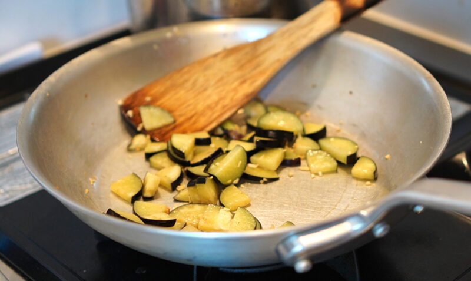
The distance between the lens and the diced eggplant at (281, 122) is 495 mm.
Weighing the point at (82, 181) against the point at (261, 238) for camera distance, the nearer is the point at (261, 238).
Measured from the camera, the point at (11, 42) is 566 mm away.
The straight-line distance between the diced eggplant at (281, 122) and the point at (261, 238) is 170 mm.
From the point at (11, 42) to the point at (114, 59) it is 110 mm.
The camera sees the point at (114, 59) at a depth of 513 mm.
